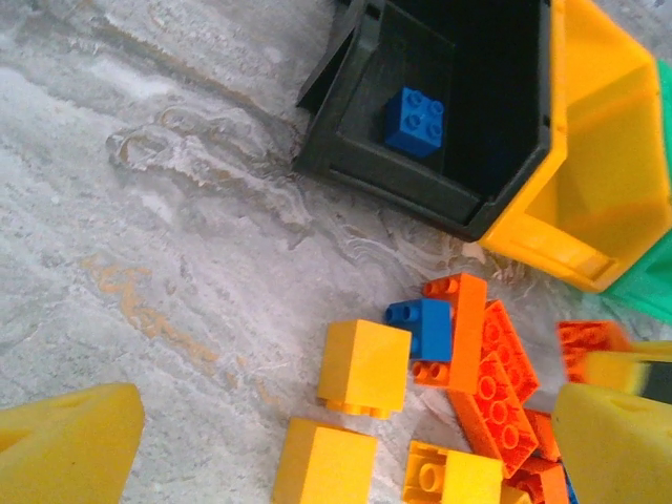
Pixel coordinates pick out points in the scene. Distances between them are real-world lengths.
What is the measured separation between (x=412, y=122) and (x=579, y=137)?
179 mm

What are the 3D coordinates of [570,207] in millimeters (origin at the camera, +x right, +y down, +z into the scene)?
(182, -36, 324)

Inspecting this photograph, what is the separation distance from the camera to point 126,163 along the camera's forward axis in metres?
0.19

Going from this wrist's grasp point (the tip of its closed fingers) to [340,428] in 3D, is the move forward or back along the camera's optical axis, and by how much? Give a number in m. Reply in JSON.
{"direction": "forward", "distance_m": 0.096}

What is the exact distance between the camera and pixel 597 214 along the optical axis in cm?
30.3

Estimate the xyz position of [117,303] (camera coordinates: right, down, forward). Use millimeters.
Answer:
(-96, 22, 176)

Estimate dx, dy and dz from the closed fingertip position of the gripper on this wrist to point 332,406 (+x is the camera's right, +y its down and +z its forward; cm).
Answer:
(-0.6, 4.1, 10.9)

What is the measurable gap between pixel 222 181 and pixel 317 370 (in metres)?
0.11

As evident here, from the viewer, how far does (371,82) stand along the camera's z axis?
0.27 m

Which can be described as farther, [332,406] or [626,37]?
[626,37]

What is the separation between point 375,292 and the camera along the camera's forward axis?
0.786ft

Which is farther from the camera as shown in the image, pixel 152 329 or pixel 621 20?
pixel 621 20

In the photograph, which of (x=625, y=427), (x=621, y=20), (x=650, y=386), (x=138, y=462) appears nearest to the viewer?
(x=625, y=427)

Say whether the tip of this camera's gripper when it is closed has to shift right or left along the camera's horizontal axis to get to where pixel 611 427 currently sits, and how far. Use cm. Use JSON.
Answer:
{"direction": "right", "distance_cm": 4.8}

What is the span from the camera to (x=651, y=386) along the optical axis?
0.635 feet

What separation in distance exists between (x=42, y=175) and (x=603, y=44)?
0.36m

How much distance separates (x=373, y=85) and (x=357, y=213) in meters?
0.09

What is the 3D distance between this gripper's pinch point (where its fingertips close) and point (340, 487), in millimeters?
104

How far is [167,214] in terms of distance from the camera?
7.64 inches

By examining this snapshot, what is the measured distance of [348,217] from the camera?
9.52 inches

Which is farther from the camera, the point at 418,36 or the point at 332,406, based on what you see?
the point at 418,36

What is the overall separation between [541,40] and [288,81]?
0.489 feet

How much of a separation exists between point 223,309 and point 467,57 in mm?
248

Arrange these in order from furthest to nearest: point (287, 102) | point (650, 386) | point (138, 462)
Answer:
1. point (287, 102)
2. point (650, 386)
3. point (138, 462)

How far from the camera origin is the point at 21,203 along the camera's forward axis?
0.17m

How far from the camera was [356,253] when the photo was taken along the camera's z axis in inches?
9.42

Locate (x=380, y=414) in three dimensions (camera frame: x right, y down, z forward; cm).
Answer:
(1.9, 7.6, 19.4)
